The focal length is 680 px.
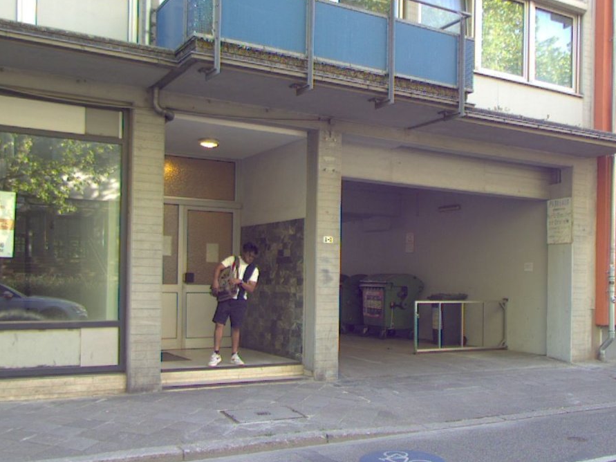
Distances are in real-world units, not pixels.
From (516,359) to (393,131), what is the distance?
14.3ft

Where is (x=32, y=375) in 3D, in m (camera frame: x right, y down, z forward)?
(-3.11, 1.57, 7.62)

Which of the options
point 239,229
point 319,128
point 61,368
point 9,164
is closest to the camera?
point 61,368

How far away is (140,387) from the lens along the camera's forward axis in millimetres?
8119

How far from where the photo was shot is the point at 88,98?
26.2ft

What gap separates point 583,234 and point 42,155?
9108mm

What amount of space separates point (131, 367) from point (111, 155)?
2.62 metres

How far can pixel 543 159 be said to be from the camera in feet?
39.2

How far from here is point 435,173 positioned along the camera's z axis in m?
11.3

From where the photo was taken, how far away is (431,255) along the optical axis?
1552cm

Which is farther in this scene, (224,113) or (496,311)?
(496,311)

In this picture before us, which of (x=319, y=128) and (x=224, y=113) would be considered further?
(x=319, y=128)

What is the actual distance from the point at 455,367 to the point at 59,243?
275 inches

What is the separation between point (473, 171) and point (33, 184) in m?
8.02

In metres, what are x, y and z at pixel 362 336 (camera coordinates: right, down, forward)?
(1.16, 2.18, 14.43)

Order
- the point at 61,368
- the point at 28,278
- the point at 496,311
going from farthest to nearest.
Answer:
the point at 28,278 → the point at 496,311 → the point at 61,368

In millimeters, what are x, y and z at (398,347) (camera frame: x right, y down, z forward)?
(1677, 2078, 12510)

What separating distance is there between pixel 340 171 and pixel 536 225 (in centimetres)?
466

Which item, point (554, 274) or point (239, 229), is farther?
point (554, 274)

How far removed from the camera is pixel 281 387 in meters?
8.42

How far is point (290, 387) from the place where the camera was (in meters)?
8.43

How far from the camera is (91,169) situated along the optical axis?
30.7ft

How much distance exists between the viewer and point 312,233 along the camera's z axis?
30.9 feet
